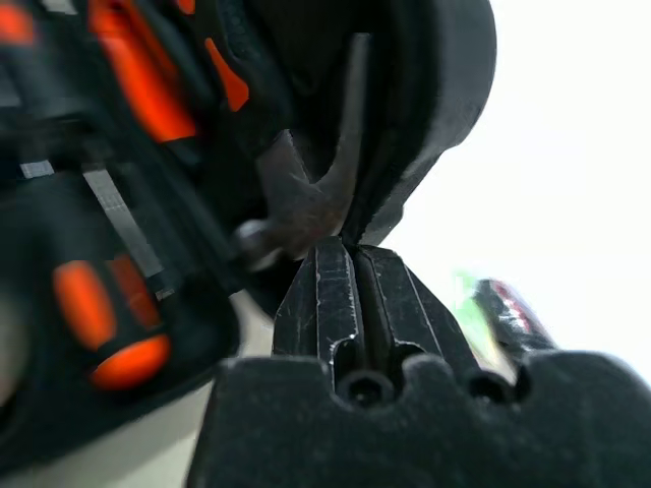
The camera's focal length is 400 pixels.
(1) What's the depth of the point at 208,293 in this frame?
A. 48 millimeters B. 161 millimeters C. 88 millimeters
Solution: B.
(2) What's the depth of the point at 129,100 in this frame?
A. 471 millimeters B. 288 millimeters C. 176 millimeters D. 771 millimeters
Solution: C.
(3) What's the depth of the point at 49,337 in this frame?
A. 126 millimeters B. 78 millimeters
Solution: A.
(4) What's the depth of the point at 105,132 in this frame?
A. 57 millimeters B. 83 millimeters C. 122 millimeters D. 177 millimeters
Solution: D.
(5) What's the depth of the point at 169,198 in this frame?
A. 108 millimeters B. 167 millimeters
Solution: B.
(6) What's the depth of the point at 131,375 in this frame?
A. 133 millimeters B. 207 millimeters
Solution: A.
